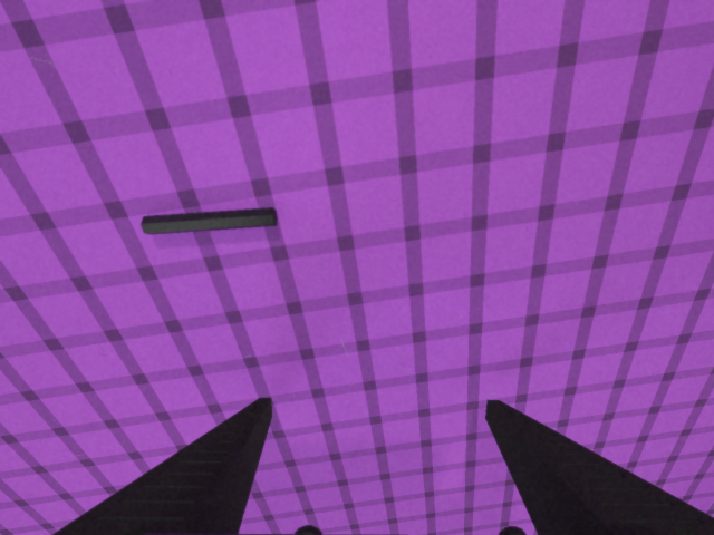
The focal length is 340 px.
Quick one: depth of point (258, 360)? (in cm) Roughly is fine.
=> About 12 cm
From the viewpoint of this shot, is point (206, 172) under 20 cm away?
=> Yes
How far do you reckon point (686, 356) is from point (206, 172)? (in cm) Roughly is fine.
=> About 19 cm
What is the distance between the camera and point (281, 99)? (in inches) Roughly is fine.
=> About 3 in
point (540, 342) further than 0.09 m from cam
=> Yes
